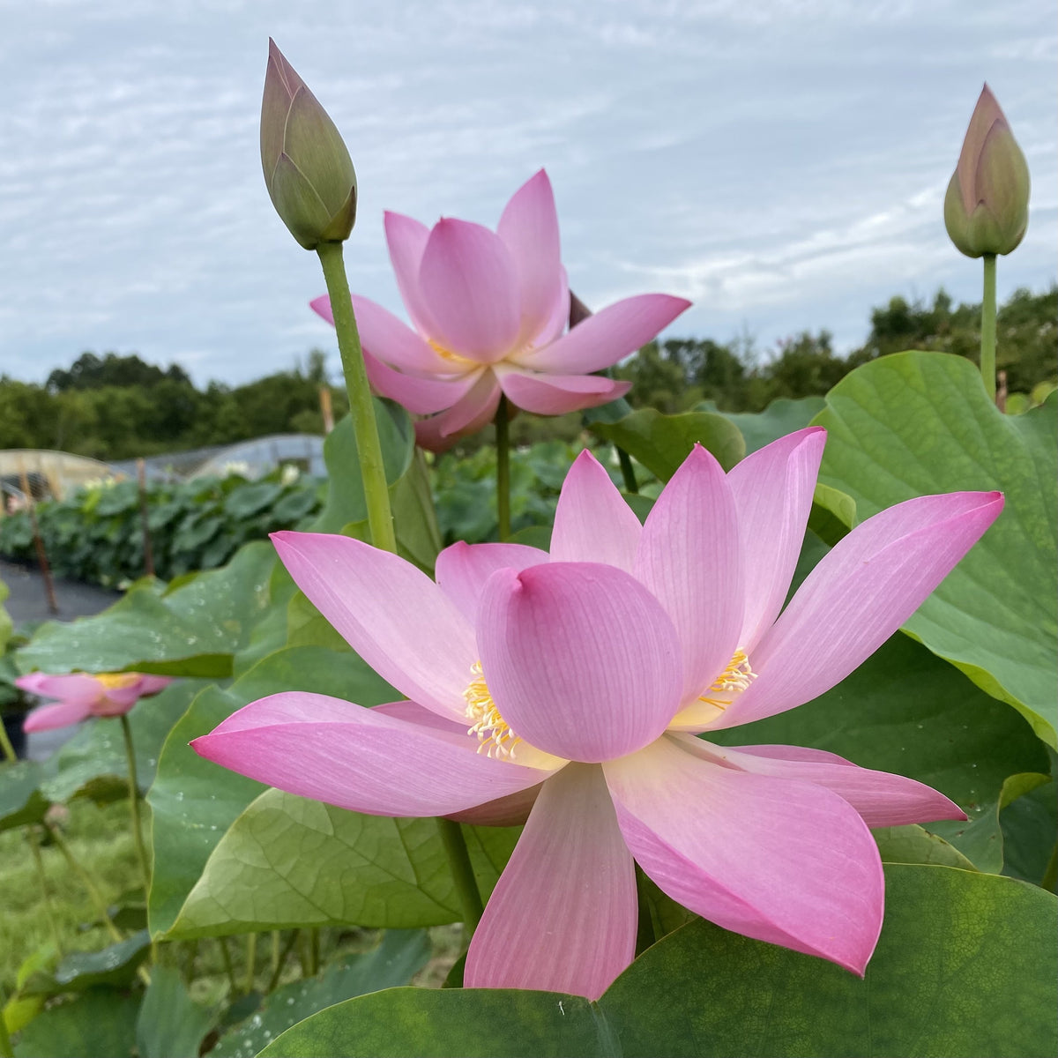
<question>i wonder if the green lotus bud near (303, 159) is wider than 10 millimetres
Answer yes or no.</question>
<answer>Yes</answer>
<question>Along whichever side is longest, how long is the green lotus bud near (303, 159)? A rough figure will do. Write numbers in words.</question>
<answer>Eighty-three millimetres</answer>
